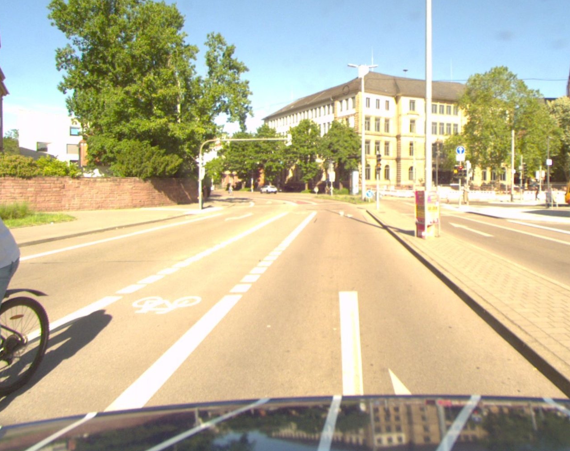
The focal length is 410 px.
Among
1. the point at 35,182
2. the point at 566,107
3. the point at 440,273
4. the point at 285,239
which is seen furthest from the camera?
the point at 566,107

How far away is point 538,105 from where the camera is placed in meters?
55.4

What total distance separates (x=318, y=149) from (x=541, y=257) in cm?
6864

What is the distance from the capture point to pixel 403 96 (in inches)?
2962

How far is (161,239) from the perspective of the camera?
1508 centimetres

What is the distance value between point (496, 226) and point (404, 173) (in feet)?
208

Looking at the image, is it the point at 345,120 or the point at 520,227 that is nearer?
the point at 520,227

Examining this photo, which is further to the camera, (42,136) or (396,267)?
(42,136)

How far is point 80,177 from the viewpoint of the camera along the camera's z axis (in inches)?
1118

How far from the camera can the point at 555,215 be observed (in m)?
20.7

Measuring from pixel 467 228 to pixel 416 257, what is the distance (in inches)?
296

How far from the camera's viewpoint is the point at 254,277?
7981 millimetres

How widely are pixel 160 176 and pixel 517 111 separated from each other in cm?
5160

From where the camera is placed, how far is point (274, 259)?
10012mm

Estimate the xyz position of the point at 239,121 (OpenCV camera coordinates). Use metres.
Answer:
(-3.63, -8.88, 34.91)

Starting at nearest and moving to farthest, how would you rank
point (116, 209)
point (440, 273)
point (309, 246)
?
point (440, 273) < point (309, 246) < point (116, 209)

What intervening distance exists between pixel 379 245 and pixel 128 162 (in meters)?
25.8

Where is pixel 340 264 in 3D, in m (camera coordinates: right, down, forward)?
(1.25, 0.83, 8.80)

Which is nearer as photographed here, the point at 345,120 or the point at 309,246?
the point at 309,246

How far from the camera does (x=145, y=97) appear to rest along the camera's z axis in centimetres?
3264

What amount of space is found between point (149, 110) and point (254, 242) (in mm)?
24587

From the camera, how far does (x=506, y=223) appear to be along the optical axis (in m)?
17.3

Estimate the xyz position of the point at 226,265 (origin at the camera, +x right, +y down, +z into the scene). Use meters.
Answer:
(-1.22, 0.87, 9.44)
